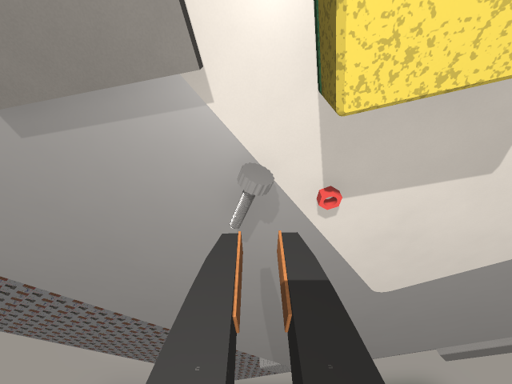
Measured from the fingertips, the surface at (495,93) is 5.0 inches away.
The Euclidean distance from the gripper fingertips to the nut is 2.4 inches.
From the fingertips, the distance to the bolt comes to 1.1 inches.
